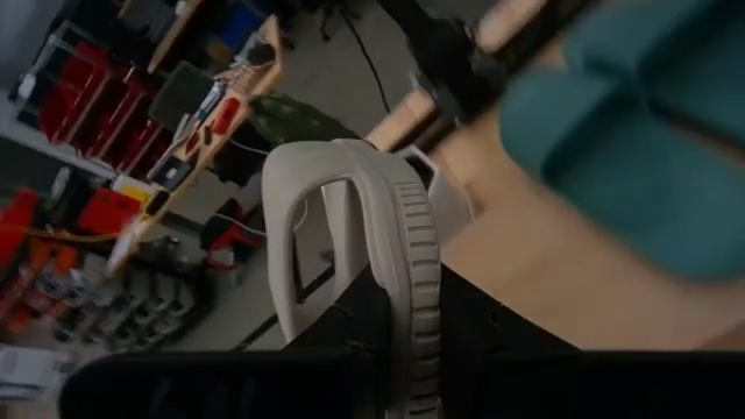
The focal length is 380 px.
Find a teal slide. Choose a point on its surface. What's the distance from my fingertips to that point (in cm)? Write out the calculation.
Where the fingertips would meet: at (409, 279), depth ≈ 11.0 cm
Teal slide: at (650, 184), depth ≈ 28.5 cm
Ahead = object depth - fingertip depth = 28.5 - 11.0 = 17.5 cm
Right of the fingertips ≈ 20.0 cm
Down from the fingertips ≈ -4.1 cm
Total distance = √(ahead² + right² + down²) = √(17.5² + 20.0² + (-4.1)²) = 26.9 cm
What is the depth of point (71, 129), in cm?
450.6
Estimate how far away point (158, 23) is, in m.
4.636
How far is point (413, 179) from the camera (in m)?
0.098
